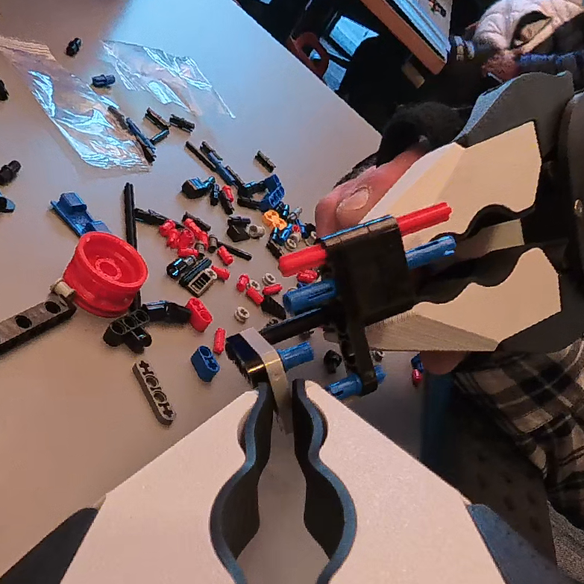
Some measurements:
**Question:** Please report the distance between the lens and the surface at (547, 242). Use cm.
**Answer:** roughly 23.2cm

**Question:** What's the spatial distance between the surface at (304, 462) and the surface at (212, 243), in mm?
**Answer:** roughly 243mm

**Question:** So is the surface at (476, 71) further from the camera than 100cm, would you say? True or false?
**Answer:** true

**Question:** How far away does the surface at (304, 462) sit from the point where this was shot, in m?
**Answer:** roughly 0.121m

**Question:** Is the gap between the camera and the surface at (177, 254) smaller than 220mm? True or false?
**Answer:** false

